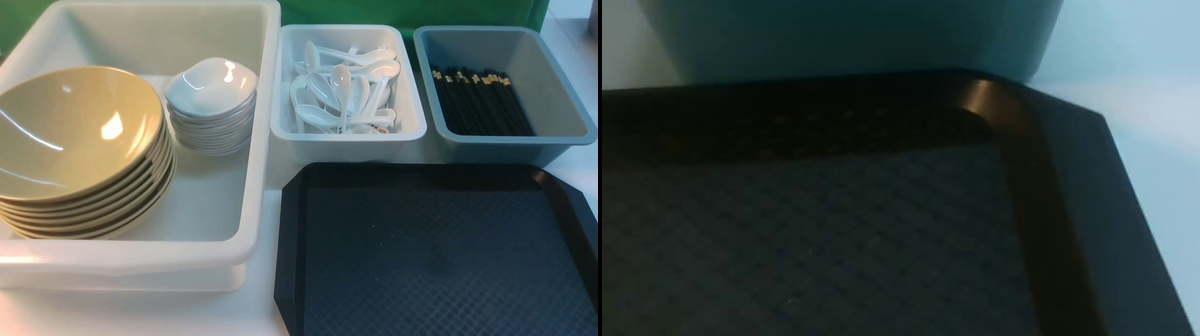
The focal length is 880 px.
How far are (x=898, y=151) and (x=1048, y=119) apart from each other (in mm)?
66

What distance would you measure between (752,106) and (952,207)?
111mm

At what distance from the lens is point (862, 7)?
1.252ft

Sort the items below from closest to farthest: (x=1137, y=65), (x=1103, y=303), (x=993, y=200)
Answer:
(x=1103, y=303) → (x=993, y=200) → (x=1137, y=65)

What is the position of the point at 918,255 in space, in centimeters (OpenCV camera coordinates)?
(0.7, 3.3, 33.2)

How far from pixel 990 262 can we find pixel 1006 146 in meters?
0.070

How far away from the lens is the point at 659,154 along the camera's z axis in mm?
387

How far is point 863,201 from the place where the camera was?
358mm

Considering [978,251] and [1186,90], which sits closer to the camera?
[978,251]

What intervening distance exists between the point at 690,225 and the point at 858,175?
72 millimetres

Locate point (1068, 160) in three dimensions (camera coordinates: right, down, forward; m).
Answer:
(0.067, -0.003, 0.351)

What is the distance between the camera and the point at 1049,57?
0.458 metres

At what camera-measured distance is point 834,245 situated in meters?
0.338

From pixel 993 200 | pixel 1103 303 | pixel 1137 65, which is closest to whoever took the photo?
pixel 1103 303

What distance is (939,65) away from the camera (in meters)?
0.417

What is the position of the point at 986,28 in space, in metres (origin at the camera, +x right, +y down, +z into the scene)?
(0.039, -0.063, 0.398)

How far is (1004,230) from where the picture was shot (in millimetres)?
344

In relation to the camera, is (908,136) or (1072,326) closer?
(1072,326)

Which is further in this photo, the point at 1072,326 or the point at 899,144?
the point at 899,144

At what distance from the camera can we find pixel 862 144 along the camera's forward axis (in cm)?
38.8

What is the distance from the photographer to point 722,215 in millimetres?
354

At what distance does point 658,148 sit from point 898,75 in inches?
4.47

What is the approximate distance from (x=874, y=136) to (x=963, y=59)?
0.197 feet
